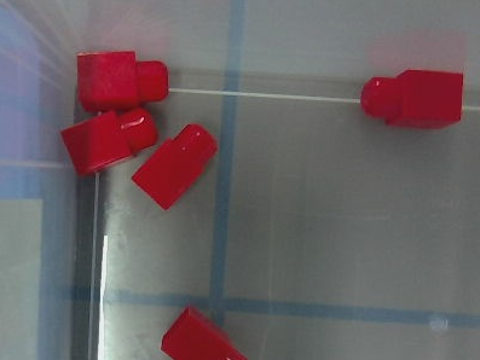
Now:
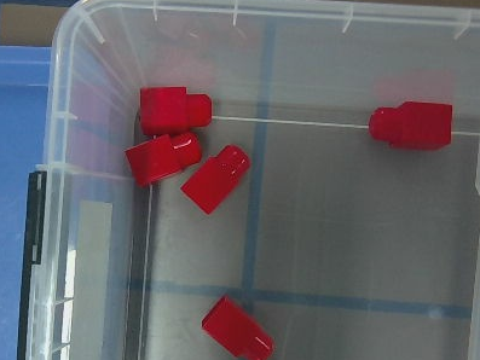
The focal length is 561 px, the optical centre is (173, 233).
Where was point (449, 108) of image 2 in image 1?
[459, 77]
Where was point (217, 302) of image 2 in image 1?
[179, 315]
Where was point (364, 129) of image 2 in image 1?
[356, 104]
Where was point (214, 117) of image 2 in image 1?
[171, 90]
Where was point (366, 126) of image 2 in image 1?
[359, 100]
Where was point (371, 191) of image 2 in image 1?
[363, 178]
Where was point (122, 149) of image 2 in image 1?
[57, 129]
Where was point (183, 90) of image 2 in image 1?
[131, 55]
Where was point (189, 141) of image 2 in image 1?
[141, 120]
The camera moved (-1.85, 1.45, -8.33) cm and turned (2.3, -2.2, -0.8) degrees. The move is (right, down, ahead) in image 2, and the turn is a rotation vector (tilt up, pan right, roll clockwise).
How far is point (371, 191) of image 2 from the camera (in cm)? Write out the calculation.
Same point in image 1: (363, 178)
Lens distortion: small
Without the rotation = (363, 178) rotated by (-2.3, 2.2, 0.8) degrees = (387, 203)
Disparity in x = 387 − 371 = 16 px
Pixels from centre = 387 − 173 = 214 px
Depth = (focal length × move right − pixels from centre × move ahead) ÷ disparity = (561 × (-1.85) − 214 × (-8.33)) ÷ 16 = (-1037.85 − (-1782.62)) ÷ 16 = 744.77 ÷ 16 = 46.5 cm
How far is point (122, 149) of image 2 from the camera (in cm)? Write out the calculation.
Same point in image 1: (57, 129)
Lens distortion: small
Without the rotation = (57, 129) rotated by (-2.3, 2.2, 0.8) degrees = (81, 151)
Disparity in x = 81 − 122 = -41 px
Pixels from centre = 81 − 173 = -92 px
Depth = (focal length × move right − pixels from centre × move ahead) ÷ disparity = (561 × (-1.85) − (-92) × (-8.33)) ÷ (-41) = (-1037.85 − 766.36) ÷ (-41) = -1804.21 ÷ (-41) = 44.0 cm
